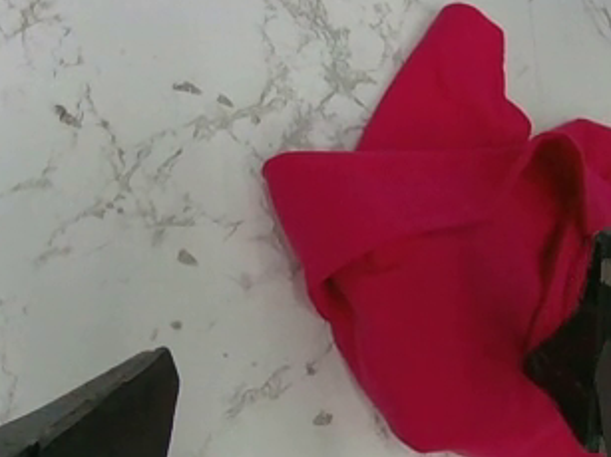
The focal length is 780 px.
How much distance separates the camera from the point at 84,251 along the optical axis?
14.57 inches

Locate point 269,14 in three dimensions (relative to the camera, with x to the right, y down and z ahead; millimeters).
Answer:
(-19, -120, 450)

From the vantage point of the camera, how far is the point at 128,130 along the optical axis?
39.6 centimetres

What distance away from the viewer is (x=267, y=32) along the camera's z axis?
0.446 metres

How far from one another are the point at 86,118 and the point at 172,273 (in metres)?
0.085

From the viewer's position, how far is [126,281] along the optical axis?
37.3 centimetres

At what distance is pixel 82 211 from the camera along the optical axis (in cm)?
37.5

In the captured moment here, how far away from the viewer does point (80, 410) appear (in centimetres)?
11.0

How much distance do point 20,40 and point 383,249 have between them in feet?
0.652

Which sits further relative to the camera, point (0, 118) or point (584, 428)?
point (0, 118)

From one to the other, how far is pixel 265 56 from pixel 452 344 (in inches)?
7.47

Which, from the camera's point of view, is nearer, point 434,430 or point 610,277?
point 610,277

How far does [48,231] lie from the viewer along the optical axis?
366 millimetres

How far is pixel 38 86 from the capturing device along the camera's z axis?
386 millimetres

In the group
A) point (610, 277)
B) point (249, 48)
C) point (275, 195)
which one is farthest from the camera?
point (249, 48)

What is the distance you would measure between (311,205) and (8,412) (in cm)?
16.0

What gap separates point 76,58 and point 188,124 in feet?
0.199

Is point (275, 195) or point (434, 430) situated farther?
point (275, 195)

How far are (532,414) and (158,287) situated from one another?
0.663ft

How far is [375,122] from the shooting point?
1.455ft

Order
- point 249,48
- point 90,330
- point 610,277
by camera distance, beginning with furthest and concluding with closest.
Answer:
point 249,48 > point 90,330 > point 610,277

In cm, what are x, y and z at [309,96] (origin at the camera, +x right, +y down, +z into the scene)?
(0.3, -7.4, 44.4)

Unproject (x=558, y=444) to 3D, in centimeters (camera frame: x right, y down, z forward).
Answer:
(13.9, 11.9, 41.1)
